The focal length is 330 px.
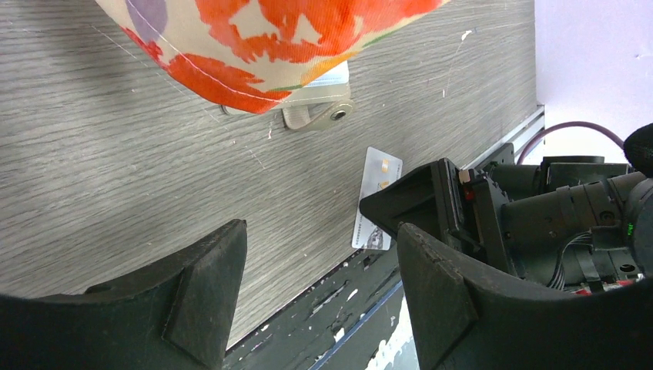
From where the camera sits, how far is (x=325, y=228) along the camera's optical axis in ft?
0.828

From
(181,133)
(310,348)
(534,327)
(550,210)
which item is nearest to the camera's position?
(534,327)

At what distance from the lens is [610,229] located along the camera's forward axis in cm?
16.9

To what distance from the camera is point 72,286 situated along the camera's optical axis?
146 millimetres

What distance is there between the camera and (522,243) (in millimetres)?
196

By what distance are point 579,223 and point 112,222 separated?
240 millimetres

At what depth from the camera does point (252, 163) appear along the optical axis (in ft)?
0.671

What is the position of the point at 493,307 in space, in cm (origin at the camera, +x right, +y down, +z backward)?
(3.2, 2.3, -6.3)

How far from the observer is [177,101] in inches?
6.70

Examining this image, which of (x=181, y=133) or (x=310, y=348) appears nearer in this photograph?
(x=181, y=133)

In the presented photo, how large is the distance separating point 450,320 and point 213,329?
0.233ft

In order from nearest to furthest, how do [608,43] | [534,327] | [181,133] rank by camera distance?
[534,327], [181,133], [608,43]

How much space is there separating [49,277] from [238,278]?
0.082 metres

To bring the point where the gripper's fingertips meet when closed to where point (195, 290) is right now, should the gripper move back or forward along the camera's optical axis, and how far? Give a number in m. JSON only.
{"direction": "back", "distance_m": 0.059}

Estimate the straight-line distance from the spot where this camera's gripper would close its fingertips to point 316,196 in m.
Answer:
0.095

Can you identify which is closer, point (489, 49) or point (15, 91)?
point (15, 91)

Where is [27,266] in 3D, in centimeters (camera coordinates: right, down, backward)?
(-12.2, 3.2, -13.5)

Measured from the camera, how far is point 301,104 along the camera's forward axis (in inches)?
8.69

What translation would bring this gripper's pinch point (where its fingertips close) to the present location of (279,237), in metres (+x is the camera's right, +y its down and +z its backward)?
(-0.029, 0.016, -0.074)

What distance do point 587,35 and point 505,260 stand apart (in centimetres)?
57.1

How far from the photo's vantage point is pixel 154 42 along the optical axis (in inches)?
3.42

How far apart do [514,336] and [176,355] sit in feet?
0.240

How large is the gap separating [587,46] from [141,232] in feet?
2.319

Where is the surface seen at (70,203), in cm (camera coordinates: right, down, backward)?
(-11.1, 0.7, -14.3)

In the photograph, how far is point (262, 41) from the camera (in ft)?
0.236

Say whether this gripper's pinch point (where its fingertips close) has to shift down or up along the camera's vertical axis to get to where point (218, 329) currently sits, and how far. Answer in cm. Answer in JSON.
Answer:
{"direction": "down", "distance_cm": 2.9}

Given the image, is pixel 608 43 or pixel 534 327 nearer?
pixel 534 327
